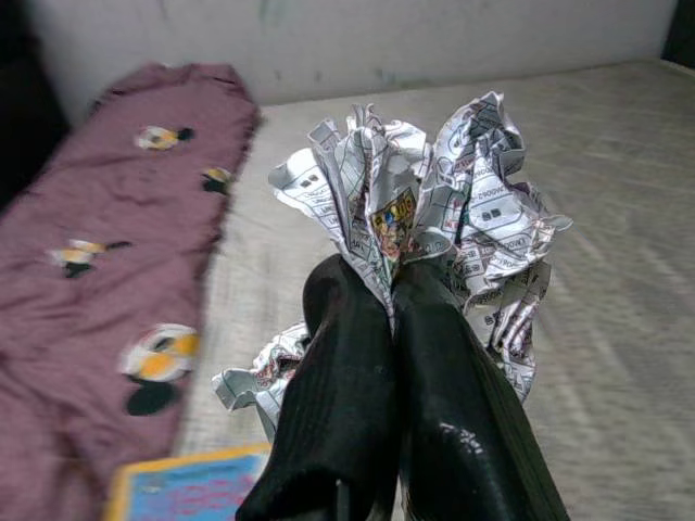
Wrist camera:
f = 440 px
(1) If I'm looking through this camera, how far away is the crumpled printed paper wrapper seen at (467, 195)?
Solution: approximately 110 millimetres
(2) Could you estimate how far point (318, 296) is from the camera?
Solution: approximately 85 millimetres
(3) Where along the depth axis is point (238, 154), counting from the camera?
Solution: approximately 997 millimetres
